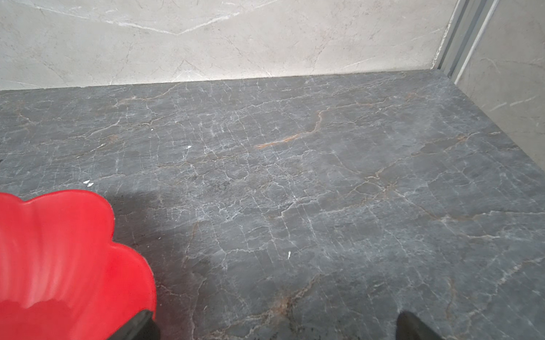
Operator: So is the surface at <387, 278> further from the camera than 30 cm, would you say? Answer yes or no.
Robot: No.
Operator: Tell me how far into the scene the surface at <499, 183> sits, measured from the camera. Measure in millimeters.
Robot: ~233 mm.
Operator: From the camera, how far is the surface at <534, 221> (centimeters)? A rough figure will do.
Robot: ~20 cm.
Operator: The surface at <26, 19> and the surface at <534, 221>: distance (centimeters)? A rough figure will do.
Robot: ~67 cm.
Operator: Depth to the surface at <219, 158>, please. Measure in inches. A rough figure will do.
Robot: ~11 in.
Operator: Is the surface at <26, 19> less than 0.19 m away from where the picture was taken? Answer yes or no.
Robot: No.
